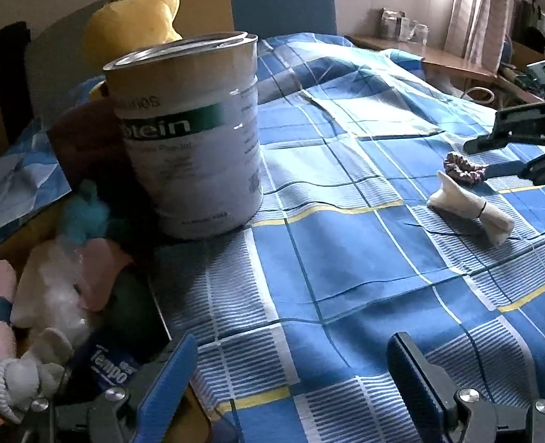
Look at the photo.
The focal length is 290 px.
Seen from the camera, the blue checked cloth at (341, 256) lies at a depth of 9.4 in.
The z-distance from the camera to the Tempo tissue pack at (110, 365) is 5.7 in.
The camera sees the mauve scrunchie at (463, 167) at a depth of 13.4 in.
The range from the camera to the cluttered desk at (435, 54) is 40.2 in.
